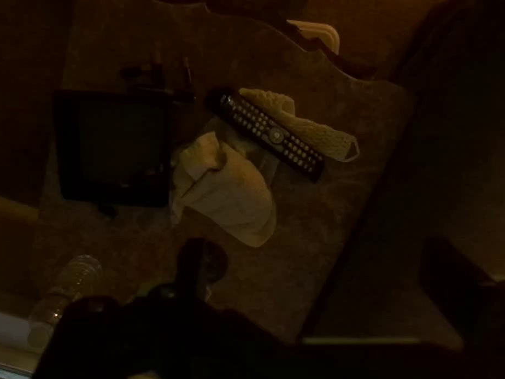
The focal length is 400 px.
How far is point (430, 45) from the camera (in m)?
1.036
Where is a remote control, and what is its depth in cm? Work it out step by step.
Position in the image: (234, 108)
Endpoints: (211, 91), (320, 172)
Size in pixels = √((320 − 211)² + (172 − 91)²) = 136 px
Real size ≈ 20.9 cm
Distance = focal length × real size ÷ size in pixels = 400 × 20.9 ÷ 136 = 61.5 cm
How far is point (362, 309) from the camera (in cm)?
66.6
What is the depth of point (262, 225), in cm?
69.2
